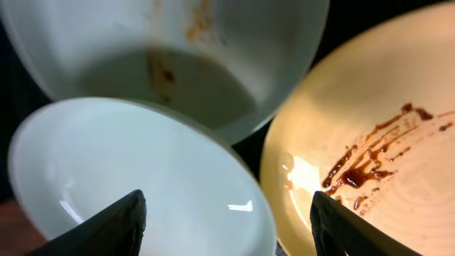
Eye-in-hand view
Along the line the hand is pointing, how far ahead of the fingertips does the yellow plate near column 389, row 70 lie (millimeters)?
Counting only the direction the gripper points, the yellow plate is ahead of the jaw tips by 51 mm.
Move the end effector until it points at the yellow plate — how far in each direction, sideways and vertical (millimeters)?
Before approaching the yellow plate, the arm must first move 87 mm right and 48 mm up.
